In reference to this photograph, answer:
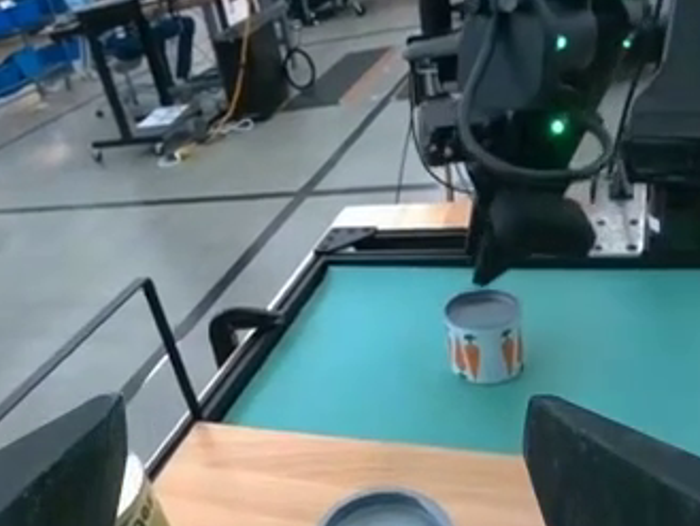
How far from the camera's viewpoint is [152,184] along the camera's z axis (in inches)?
158.37

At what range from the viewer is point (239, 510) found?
45.0cm

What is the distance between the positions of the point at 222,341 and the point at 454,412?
0.878ft

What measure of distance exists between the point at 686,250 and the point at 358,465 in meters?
0.403

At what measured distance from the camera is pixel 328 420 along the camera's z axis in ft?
1.916

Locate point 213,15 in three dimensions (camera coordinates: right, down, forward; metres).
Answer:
(-0.976, -1.746, 4.900)

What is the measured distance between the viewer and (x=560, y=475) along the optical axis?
9.8 centimetres

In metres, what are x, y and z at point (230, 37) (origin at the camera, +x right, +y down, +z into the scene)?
(-0.820, -1.528, 4.705)

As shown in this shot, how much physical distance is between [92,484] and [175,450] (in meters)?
0.475

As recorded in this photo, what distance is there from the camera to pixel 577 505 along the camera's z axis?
0.309 ft

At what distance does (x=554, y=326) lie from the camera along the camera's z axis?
2.103ft

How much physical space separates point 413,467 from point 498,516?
67 millimetres

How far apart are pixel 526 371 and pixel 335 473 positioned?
0.209m

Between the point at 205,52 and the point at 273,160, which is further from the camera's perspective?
the point at 205,52

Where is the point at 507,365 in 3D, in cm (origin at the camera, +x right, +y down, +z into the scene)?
(12.9, 8.6, 58.8)

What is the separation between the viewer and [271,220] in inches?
126.29

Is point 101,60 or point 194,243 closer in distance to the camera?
point 194,243

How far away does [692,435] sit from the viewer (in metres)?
0.503

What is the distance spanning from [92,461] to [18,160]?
5.738 meters

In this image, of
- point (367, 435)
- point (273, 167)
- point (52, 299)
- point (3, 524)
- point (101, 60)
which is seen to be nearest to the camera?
point (3, 524)

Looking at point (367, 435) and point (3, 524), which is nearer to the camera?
point (3, 524)

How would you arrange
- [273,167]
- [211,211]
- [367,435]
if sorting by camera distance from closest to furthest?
[367,435] < [211,211] < [273,167]

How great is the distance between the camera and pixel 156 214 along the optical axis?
3596mm
